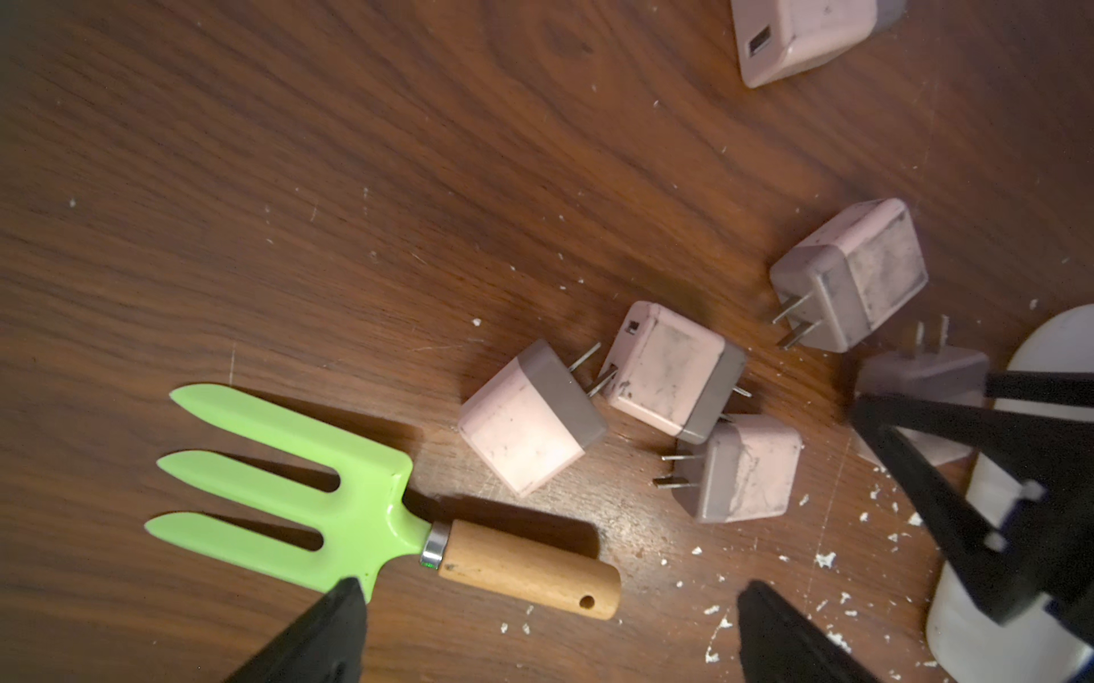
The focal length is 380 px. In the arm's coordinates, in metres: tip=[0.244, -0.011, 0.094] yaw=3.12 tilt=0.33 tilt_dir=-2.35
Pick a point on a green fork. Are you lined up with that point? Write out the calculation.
Green fork: at (370, 530)
Spot straight below the gripper: (515, 469)
Error right in the image ≈ -0.056 m
Error up in the image ≈ -0.024 m
Image right, in the arm's axes = (cos(yaw), sin(yaw)) = (cos(3.12), sin(3.12)) = (-1.000, 0.022)
Image up, in the arm's axes = (-sin(yaw), cos(yaw)) = (-0.022, -1.000)
Move = error right × image right + error up × image up = -0.056 × (-1.000, 0.022) + (-0.024) × (-0.022, -1.000) = (0.057, 0.023) m
New position = tip + move = (0.244, -0.011) + (0.057, 0.023) = (0.301, 0.012) m
Distance to move = √(0.057² + 0.023²) = 0.061 m
Lined up (within 0.02 m)? 0.061 ≥ 0.02, so no
